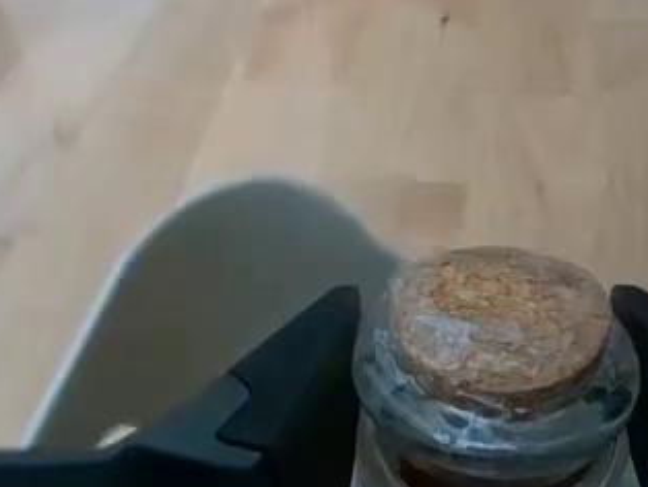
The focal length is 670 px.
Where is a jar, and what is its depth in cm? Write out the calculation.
Position in the image: (496, 358)
Opposite edges: (364, 411), (630, 411)
Size in pixels = 630 - 364 = 266 px
Physical size ~ 3.3 cm
Distance from the camera = focal length * physical size / size in pixels = 670 * 3.3 / 266 = 8.3 cm
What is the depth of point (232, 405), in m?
0.067
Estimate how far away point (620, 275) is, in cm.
19.1
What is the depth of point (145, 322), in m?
0.117
